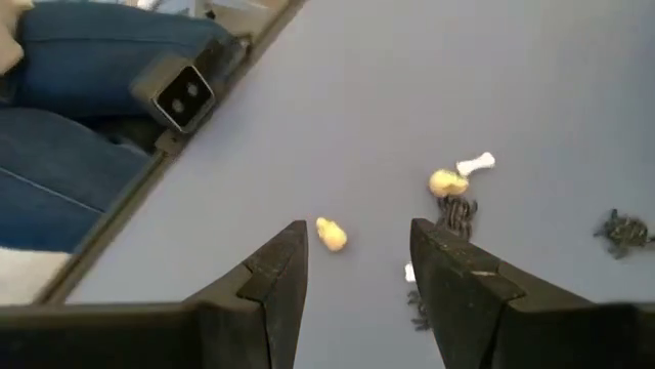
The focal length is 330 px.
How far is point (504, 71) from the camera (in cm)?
26.1
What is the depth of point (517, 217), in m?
0.212
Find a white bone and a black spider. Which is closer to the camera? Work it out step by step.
White bone: at (485, 160), depth ≈ 22.9 cm
Black spider: at (624, 230), depth ≈ 19.6 cm
Compare the depths: 19.6 < 22.9
Answer: black spider
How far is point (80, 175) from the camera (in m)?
0.320
